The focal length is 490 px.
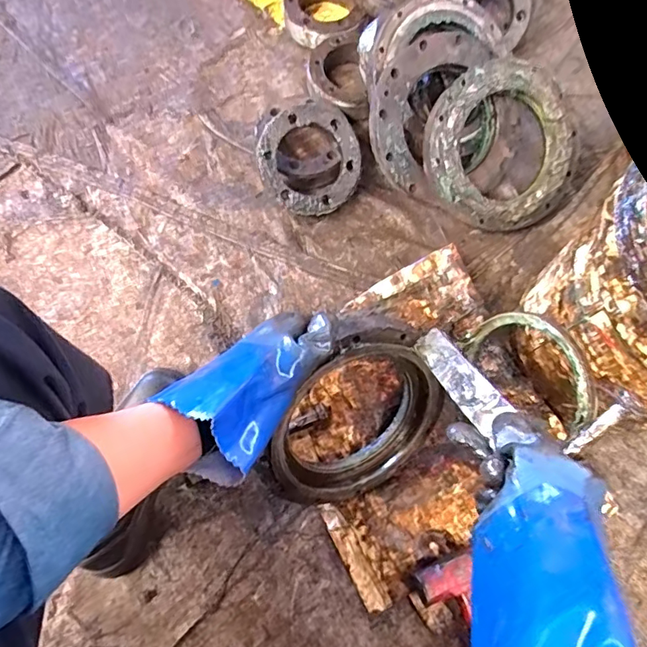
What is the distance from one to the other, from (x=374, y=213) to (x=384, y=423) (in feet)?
1.112

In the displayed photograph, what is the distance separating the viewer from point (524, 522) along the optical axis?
0.298 m

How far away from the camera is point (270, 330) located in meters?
0.464

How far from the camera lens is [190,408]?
36.5cm

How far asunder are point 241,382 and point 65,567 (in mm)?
166

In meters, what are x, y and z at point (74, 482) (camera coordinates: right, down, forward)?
(-0.149, 0.095, 0.293)

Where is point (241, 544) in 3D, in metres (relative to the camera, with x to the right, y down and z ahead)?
(-0.106, 0.287, 0.635)

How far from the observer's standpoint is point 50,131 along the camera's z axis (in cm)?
86.9

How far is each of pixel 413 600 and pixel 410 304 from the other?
383 millimetres

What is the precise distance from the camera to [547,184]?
743 millimetres

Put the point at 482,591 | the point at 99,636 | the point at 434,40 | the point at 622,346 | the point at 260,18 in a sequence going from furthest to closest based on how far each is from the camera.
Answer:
the point at 260,18 > the point at 434,40 > the point at 99,636 > the point at 622,346 > the point at 482,591

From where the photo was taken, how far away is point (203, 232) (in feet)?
2.572

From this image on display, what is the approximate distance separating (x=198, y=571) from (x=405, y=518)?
0.273 meters

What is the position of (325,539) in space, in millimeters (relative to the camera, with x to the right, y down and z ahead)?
(2, 282, 639)

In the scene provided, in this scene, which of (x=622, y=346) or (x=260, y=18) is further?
(x=260, y=18)

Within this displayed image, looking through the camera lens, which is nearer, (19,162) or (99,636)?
(99,636)

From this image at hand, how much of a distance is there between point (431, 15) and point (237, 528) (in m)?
0.769

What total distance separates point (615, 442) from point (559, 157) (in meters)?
0.423

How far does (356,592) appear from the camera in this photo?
620 millimetres

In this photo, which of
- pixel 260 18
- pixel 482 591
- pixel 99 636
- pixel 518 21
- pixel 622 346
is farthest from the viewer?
pixel 260 18

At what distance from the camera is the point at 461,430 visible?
1.356ft

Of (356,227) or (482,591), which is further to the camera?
(356,227)

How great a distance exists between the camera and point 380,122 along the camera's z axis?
2.308ft
